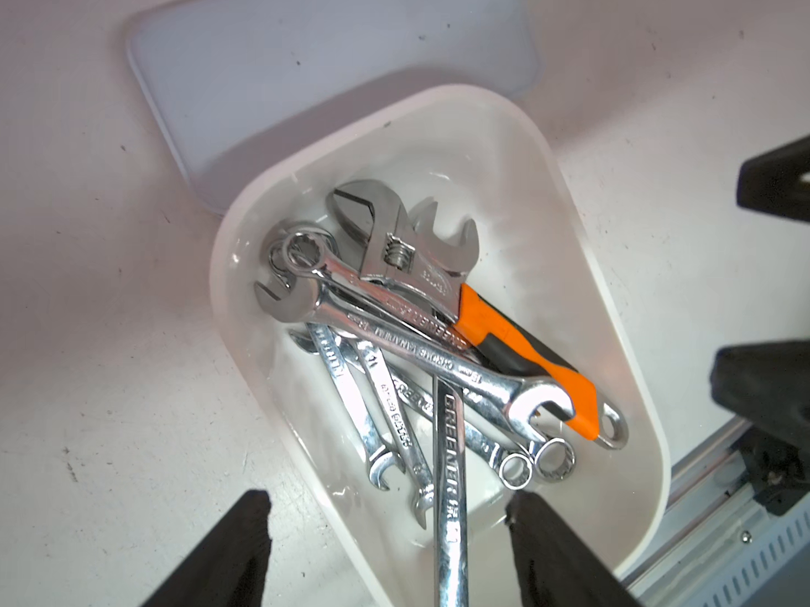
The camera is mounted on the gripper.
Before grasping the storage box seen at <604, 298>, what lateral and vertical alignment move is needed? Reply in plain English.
To point right at the storage box seen at <604, 298>, I need to shift 0.110 m to the right and 0.005 m up.

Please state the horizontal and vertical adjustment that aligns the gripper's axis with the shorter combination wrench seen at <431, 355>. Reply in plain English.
To center the shorter combination wrench seen at <431, 355> on the tool axis, the gripper moves 0.022 m to the right and 0.020 m down.

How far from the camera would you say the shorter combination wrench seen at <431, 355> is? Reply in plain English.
Looking through the camera, the shorter combination wrench seen at <431, 355> is about 0.191 m away.

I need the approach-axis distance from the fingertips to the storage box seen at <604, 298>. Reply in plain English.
Along the tool axis, the storage box seen at <604, 298> sits beyond the tool tip by 0.107 m.

